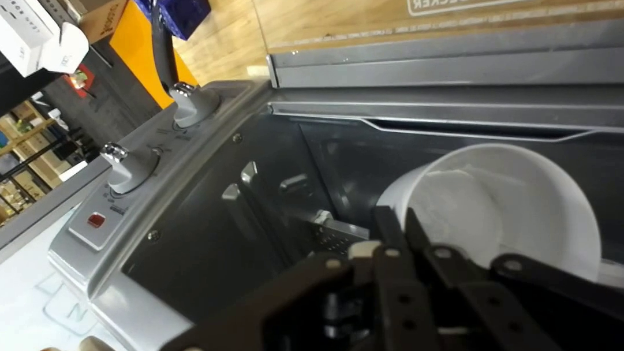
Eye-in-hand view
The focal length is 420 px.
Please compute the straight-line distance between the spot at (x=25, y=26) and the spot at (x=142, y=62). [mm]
638 millimetres

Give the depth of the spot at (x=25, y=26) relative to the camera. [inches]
71.8 inches

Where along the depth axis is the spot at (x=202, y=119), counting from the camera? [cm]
29.6 centimetres

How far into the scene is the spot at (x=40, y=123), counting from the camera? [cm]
464.6 centimetres

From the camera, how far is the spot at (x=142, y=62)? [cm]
240.5 centimetres

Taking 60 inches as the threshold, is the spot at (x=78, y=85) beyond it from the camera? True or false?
true

